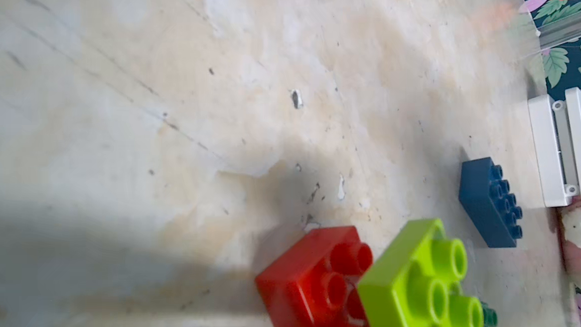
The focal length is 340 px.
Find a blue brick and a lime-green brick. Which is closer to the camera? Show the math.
Blue brick: at (488, 201), depth ≈ 21.0 cm
Lime-green brick: at (425, 320), depth ≈ 7.2 cm
Compare the depths: 7.2 < 21.0
Answer: lime-green brick
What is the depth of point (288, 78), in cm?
12.0
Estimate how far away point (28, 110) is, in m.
0.07
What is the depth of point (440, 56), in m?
0.23
